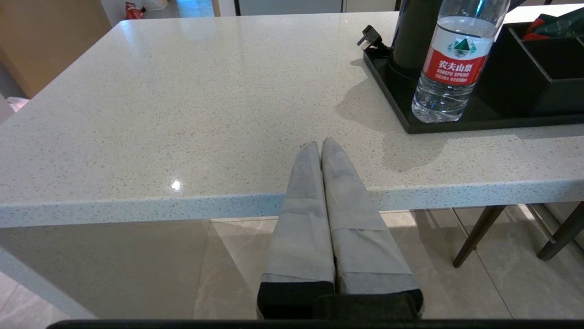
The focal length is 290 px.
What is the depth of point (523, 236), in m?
1.222
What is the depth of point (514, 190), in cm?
30.6
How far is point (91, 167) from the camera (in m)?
0.329
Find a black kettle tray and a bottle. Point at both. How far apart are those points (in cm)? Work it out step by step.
Black kettle tray: at (481, 118), depth ≈ 37.9 cm
Bottle: at (469, 22), depth ≈ 28.4 cm
Difference across the image ≈ 10.8 cm
Depth difference = 37.9 - 28.4 = 9.5 cm
Distance = √(difference across the image² + depth difference²) = √(10.8² + 9.5²) = 14.4 cm
